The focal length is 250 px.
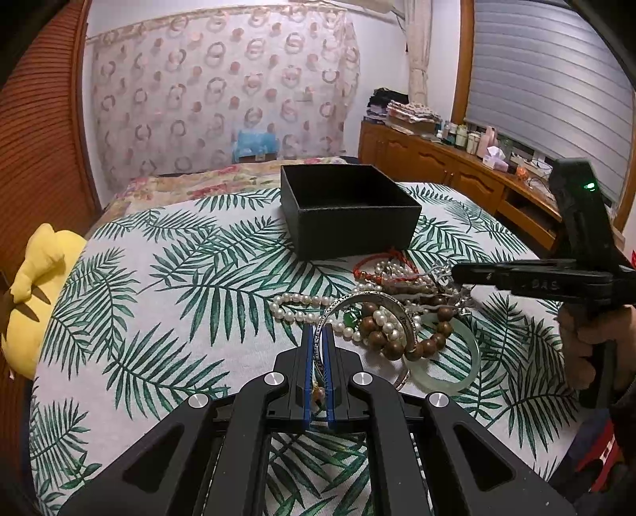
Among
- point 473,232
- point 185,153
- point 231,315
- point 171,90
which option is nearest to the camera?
point 231,315

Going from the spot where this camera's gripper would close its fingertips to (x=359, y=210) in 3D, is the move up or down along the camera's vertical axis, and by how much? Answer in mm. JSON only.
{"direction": "up", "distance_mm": 88}

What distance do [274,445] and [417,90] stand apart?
237.2cm

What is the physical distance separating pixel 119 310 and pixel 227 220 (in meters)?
0.171

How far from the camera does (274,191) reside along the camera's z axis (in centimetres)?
35.8

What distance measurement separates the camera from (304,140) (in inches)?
76.53

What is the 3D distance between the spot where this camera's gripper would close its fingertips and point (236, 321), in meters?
0.081

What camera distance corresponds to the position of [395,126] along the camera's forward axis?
1.635m

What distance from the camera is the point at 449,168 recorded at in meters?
1.268

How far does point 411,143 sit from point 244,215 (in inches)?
65.84

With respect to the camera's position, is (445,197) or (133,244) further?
(445,197)

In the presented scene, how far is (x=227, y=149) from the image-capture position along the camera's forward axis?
1792mm

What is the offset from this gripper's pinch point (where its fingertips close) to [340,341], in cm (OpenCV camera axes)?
(1.7, 1.8, 4.6)

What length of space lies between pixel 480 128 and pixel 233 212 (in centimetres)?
202.1

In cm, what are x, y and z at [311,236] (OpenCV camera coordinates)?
(-0.6, -3.0, 22.1)

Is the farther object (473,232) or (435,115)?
(435,115)

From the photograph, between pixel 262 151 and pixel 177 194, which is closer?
pixel 177 194

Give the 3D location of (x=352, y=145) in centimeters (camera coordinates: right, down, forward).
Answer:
(34.0, -120.8, 213.8)

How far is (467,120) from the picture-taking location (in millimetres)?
1411

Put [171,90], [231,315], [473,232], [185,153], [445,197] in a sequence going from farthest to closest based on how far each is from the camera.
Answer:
1. [185,153]
2. [171,90]
3. [445,197]
4. [473,232]
5. [231,315]

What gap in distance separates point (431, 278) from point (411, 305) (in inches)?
1.70

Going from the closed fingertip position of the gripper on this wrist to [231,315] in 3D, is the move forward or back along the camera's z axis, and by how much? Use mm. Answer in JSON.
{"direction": "forward", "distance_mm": 55}

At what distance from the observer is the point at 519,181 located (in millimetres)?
990

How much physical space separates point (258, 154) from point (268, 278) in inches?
74.11

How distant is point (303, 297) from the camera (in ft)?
0.648

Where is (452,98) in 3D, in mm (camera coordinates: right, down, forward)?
(1092, -1396, 1386)

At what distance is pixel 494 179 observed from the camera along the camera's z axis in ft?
3.235
